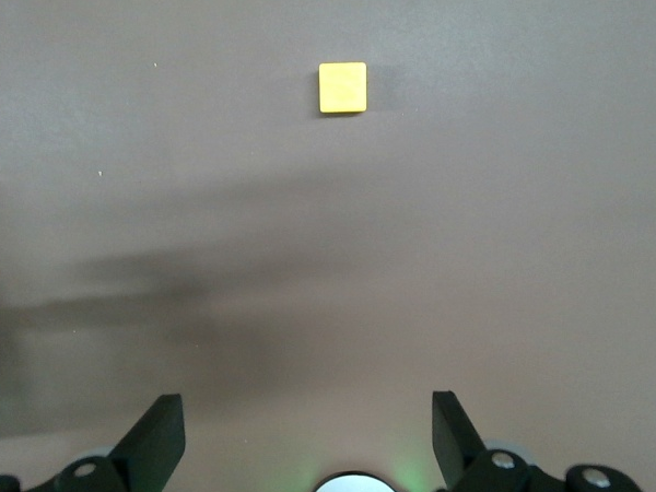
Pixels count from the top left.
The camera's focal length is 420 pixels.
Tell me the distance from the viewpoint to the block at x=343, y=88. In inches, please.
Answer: Around 17.8 inches.
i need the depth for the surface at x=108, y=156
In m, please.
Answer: Around 0.534 metres.
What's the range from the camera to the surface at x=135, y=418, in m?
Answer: Around 0.656 metres.
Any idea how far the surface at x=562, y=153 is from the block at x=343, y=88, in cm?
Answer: Around 27.8 centimetres.
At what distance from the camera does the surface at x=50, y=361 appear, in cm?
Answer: Around 63.2 centimetres.
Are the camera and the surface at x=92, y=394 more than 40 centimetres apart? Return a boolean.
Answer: True
